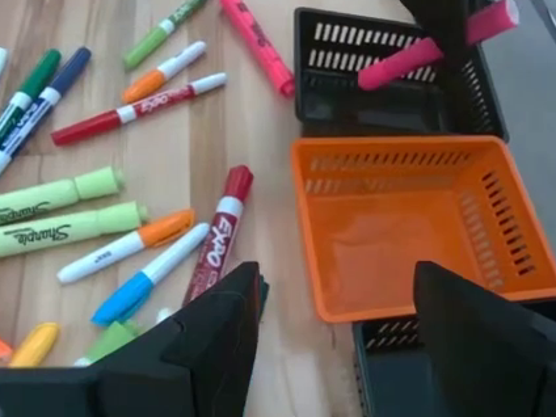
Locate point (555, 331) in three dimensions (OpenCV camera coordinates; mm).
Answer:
(45, 20, 66)

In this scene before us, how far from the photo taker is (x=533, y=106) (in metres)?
1.65

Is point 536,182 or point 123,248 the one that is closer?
point 123,248

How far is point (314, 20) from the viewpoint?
1.060ft

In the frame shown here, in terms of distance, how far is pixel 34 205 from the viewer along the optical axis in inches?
10.41

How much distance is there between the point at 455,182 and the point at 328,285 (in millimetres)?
130

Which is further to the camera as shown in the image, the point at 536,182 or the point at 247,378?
the point at 536,182

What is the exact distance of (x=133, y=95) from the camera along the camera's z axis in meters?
0.32

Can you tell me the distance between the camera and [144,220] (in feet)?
0.91

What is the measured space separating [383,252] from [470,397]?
0.22 metres

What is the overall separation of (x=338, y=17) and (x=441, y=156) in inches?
5.21

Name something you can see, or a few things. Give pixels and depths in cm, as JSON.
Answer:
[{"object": "orange bin", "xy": [420, 228], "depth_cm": 30.8}]

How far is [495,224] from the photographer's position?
28.8 cm

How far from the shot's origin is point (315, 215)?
0.30 metres

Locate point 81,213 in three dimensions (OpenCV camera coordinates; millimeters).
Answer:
(-119, 3, 265)

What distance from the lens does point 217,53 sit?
1.186 ft

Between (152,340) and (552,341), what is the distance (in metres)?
0.06

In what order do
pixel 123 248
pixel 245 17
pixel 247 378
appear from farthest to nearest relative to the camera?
pixel 245 17, pixel 123 248, pixel 247 378
